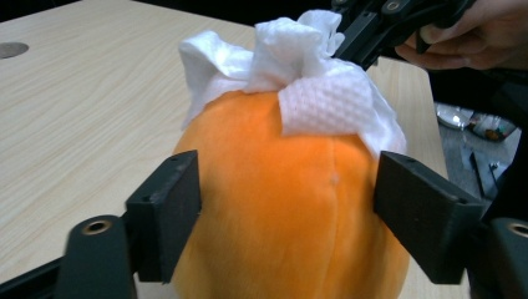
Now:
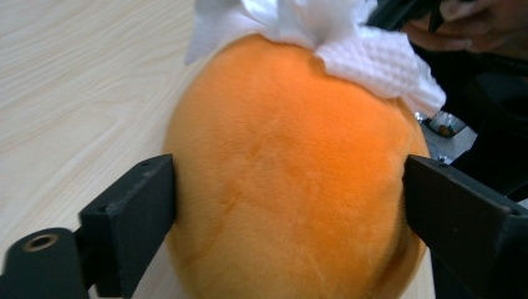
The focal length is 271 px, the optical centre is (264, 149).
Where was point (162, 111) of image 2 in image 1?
hidden
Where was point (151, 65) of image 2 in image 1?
[182, 119]
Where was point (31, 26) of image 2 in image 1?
[87, 100]
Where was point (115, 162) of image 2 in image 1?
hidden
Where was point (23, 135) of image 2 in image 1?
[84, 195]
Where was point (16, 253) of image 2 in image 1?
on the gripper
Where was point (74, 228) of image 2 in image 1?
hidden
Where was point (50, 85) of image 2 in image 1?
[103, 149]
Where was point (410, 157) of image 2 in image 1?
on the gripper
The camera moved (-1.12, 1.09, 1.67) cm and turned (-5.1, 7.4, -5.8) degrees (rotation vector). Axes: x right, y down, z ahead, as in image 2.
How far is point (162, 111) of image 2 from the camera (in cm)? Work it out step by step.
In image 1: hidden, so can't triangulate
Estimated depth ≈ 20.0 cm
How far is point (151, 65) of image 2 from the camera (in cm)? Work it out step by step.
In image 1: (182, 119)
Lens distortion: small
Corrected for the turn = (182, 119) rotated by (5.1, -7.4, 5.8) degrees = (145, 82)
Shift in y = 82 - 65 = 17 px
Pixels from centre = 82 - 149 = -67 px
Depth = (focal length * move down - pixels from centre * move ahead) / shift = (271 * 1.09 - (-67) * 1.67) / 17 = (295.39 - (-111.89)) / 17 = 407.28 / 17 = 24.0 cm
